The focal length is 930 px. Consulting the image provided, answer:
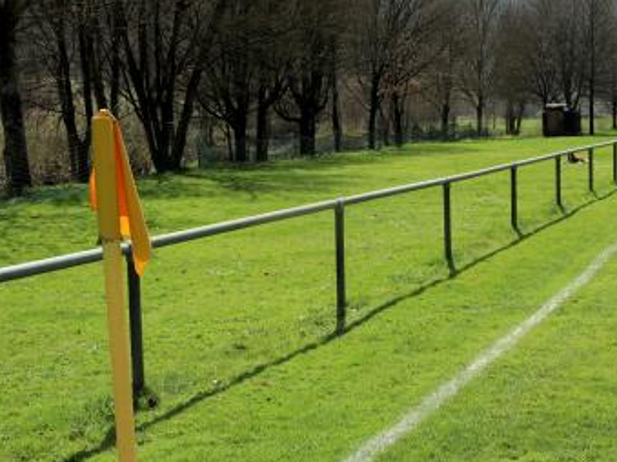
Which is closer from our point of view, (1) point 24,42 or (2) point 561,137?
(1) point 24,42

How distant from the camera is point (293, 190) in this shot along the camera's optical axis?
75.6 ft

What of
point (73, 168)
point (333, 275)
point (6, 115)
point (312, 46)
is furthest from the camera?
point (312, 46)

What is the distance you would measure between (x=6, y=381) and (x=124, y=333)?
4.14 m

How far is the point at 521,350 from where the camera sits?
683cm

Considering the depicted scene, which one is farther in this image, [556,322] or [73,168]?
[73,168]

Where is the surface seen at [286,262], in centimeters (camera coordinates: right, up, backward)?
(-28, -40, -1187)

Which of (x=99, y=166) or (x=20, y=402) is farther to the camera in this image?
(x=20, y=402)

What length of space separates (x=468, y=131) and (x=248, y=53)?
1386 inches

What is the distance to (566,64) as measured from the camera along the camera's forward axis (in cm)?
7884

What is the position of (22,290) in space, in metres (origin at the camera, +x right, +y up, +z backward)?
(-3.16, -0.65, -10.32)

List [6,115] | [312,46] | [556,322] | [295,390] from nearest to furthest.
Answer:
[295,390] → [556,322] → [6,115] → [312,46]

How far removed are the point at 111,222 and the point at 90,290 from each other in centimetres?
753

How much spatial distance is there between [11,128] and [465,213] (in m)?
12.2

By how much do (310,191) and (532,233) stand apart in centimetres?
975

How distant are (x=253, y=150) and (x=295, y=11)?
9.36 meters

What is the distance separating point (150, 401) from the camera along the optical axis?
5.81 m

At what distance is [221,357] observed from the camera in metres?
7.04

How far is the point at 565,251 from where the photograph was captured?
11506 millimetres

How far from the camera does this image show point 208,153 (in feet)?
128

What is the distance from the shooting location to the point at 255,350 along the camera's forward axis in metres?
7.21

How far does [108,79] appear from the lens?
3640 centimetres

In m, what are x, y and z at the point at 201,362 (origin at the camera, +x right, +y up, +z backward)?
(-0.79, -0.97, -6.89)
